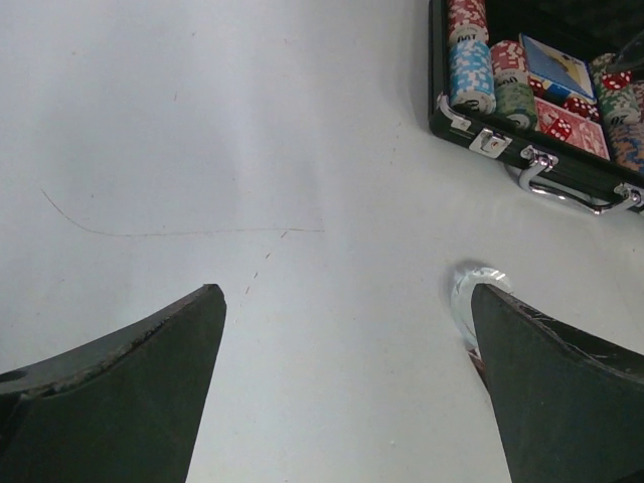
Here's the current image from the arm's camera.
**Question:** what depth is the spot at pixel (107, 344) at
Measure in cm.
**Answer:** Roughly 9.6 centimetres.

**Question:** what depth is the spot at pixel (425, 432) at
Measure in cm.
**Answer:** Roughly 25.6 centimetres.

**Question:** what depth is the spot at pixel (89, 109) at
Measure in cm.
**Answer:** Roughly 28.6 centimetres.

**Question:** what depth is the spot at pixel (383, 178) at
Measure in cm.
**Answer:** Roughly 33.7 centimetres.

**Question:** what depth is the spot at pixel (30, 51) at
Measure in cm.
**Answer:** Roughly 29.2 centimetres.

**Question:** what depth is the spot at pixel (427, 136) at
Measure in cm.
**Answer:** Roughly 37.5 centimetres.

